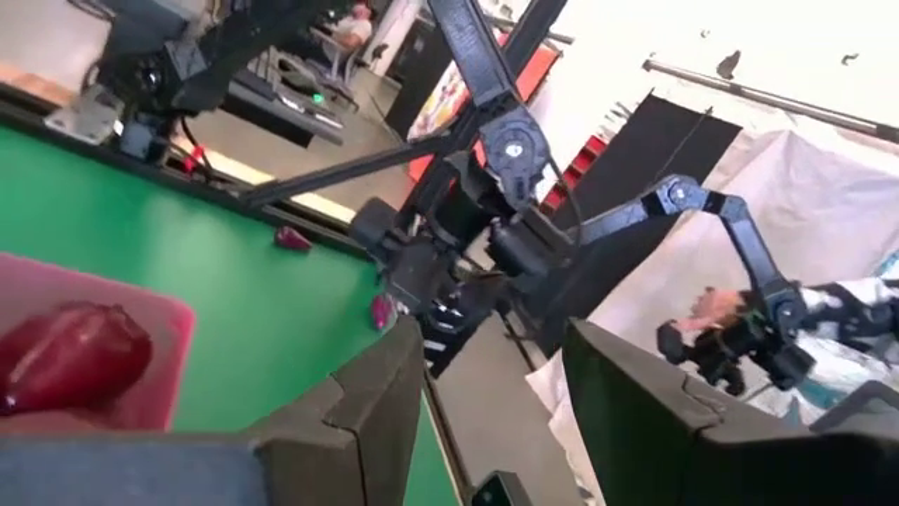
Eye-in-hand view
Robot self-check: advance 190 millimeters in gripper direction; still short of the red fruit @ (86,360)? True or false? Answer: false
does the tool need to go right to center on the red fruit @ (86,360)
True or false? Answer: false
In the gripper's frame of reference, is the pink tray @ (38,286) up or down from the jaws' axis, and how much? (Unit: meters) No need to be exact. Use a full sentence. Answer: The TCP, moving up or down in the tool frame to center on the pink tray @ (38,286), needs to go 0.06 meters down.
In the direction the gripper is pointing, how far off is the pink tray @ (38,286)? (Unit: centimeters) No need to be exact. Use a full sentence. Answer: Only counting the approach direction, the pink tray @ (38,286) is forward of the fingertip plane by 17 centimeters.
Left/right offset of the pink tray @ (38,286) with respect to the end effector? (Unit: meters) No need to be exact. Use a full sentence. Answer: The left/right gap between the gripper fingers and the pink tray @ (38,286) measures 0.28 meters to the left.
